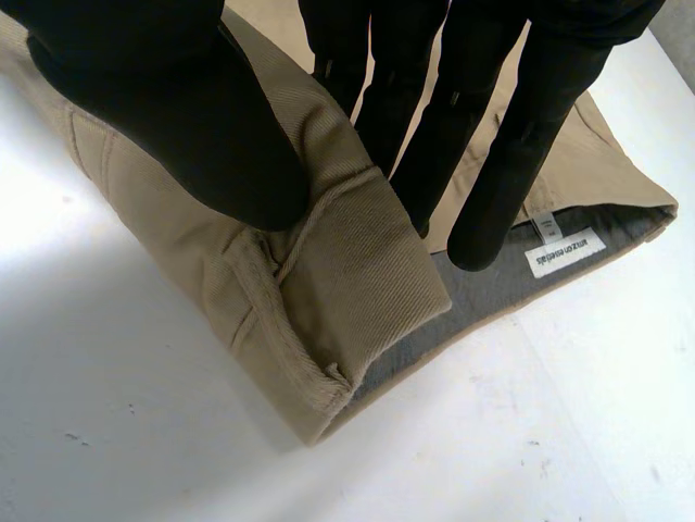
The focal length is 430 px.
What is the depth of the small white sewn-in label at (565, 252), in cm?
27.1
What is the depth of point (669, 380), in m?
0.28
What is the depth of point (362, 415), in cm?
17.0
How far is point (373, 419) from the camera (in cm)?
17.2
